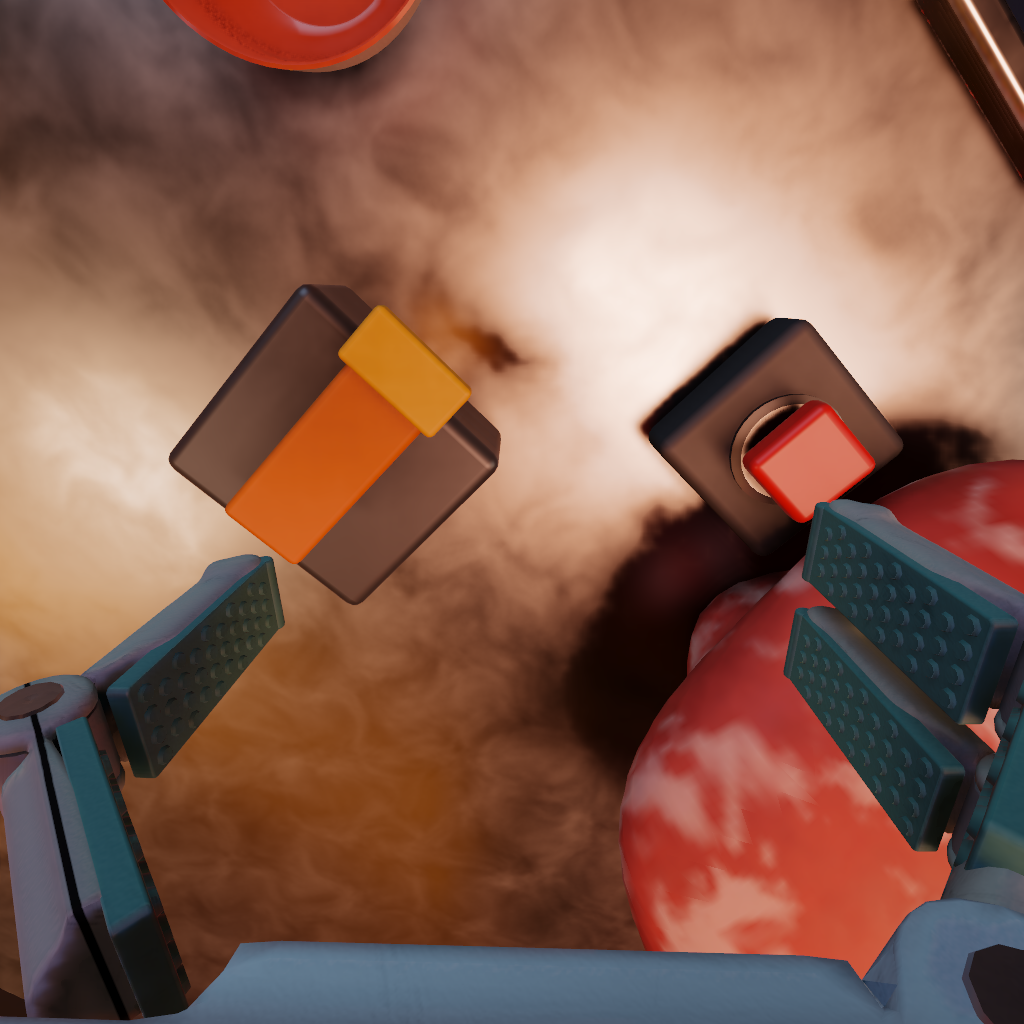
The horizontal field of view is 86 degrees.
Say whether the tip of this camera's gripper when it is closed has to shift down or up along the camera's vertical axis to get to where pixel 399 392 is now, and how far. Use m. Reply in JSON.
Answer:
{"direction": "up", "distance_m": 0.072}

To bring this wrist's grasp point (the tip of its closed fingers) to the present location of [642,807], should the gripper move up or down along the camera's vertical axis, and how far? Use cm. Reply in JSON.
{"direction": "down", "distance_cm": 13.9}

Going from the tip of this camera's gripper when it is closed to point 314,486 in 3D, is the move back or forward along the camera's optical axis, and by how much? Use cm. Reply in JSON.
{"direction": "forward", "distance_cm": 13.7}

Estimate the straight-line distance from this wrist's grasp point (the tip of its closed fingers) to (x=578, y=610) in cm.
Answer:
30.8

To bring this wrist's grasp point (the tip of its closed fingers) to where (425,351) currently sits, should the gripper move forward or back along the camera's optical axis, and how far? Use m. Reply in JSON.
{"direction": "forward", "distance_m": 0.111}

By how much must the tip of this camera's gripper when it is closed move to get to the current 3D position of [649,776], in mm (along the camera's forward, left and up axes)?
(168, -69, -124)

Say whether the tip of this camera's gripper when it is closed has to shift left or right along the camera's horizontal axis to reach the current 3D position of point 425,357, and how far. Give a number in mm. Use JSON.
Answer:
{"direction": "left", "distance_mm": 43}

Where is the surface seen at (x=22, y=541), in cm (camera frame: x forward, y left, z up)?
(41.0, 36.4, -2.2)

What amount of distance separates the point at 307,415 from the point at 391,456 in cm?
4.2

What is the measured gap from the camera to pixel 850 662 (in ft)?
0.355

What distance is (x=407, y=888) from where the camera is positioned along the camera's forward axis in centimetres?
54.7

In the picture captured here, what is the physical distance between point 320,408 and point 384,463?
0.038 metres

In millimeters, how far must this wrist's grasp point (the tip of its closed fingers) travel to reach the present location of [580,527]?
277

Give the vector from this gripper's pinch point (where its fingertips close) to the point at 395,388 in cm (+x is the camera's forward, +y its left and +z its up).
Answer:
(11.6, 5.7, 7.3)

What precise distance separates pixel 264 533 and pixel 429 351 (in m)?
0.124

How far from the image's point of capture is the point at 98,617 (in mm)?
434

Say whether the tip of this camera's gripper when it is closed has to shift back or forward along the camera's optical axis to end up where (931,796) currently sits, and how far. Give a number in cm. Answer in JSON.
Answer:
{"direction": "back", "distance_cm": 4.3}

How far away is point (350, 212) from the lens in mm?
328

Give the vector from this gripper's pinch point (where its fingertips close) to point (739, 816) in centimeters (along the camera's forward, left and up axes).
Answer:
(13.8, -10.5, -12.9)

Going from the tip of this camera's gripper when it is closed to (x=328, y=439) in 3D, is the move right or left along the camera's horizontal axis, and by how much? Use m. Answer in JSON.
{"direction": "left", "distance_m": 0.091}
